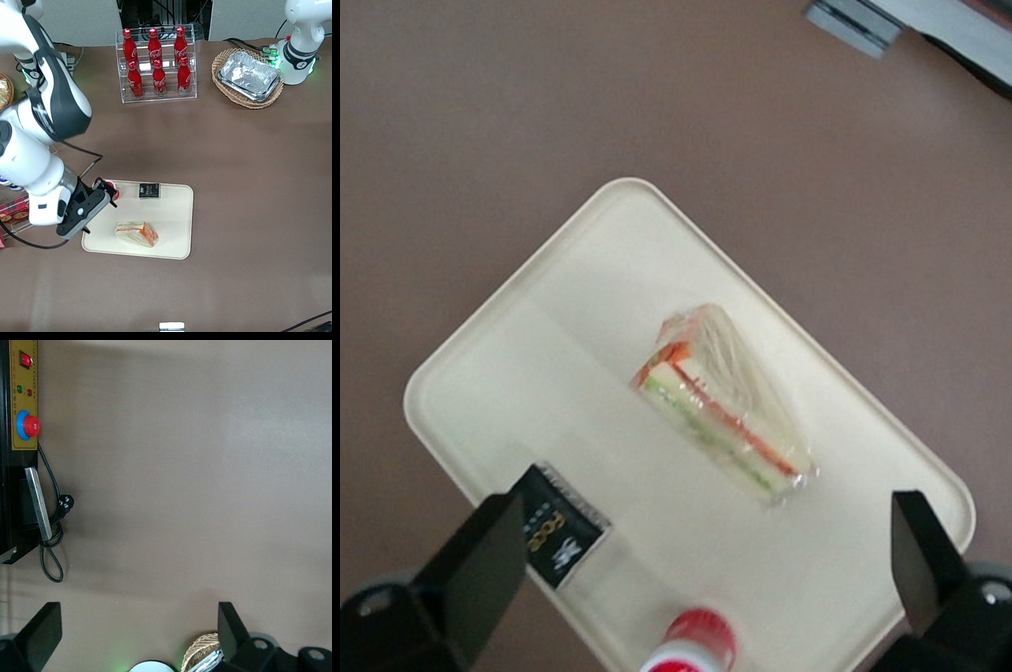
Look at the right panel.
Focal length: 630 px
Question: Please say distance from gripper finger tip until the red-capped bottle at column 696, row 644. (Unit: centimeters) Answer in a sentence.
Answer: The red-capped bottle at column 696, row 644 lies roughly 28.2 cm from the fingertips.

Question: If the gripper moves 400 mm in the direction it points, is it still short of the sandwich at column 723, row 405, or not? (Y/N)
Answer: N

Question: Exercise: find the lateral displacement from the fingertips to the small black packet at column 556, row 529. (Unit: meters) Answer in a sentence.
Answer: The lateral shift required before the jaws line up with the small black packet at column 556, row 529 is 0.128 m to the left.

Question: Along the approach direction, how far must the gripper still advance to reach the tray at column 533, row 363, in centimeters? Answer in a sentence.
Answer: The forward distance from the fingertips along the gripper's axis to the tray at column 533, row 363 is 32.8 cm.

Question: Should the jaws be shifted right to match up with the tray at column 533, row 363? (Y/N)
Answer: N

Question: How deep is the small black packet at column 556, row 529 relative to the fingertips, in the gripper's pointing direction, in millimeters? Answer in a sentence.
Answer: For the fingertips to be even with the small black packet at column 556, row 529, the arm must advance 264 mm.

